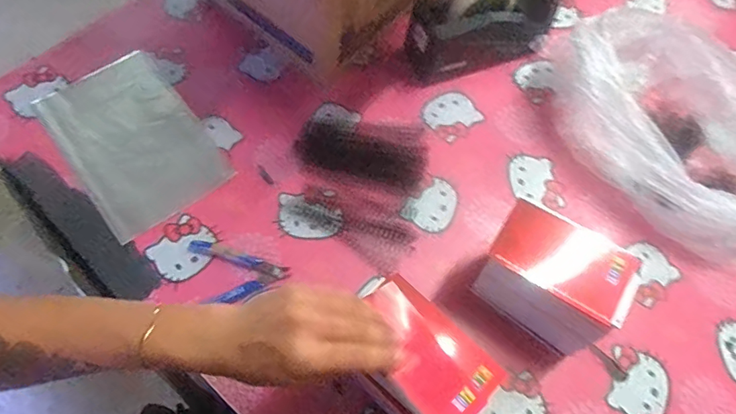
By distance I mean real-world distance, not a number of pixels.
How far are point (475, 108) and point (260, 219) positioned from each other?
346mm

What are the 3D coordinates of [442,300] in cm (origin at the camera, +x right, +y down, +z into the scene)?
(8.9, 11.5, 61.3)

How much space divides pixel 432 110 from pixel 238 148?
277mm

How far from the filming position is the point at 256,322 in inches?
14.35

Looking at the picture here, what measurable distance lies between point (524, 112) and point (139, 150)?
54.1 cm

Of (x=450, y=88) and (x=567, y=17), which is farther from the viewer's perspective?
(x=567, y=17)

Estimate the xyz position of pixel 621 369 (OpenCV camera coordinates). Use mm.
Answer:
(293, 190, 591)

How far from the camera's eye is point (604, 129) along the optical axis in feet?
2.149

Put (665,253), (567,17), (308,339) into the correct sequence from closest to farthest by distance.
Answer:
(308,339) < (665,253) < (567,17)

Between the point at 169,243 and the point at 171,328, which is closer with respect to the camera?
the point at 171,328

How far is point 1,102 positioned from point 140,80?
19.4 cm

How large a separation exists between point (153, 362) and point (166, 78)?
1.550ft

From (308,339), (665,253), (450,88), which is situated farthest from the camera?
(450,88)

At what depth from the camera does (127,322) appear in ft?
1.234

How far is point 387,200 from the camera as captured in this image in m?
0.657

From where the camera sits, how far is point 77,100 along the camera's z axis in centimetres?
66.8

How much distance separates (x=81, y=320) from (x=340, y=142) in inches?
15.94

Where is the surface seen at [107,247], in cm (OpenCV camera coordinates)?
(-32.4, 5.0, 59.8)

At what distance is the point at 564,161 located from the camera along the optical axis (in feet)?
2.336

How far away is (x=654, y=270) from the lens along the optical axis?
0.653 meters

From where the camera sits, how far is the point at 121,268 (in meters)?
0.586

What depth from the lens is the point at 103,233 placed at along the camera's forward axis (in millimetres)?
608

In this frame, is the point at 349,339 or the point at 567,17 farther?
the point at 567,17
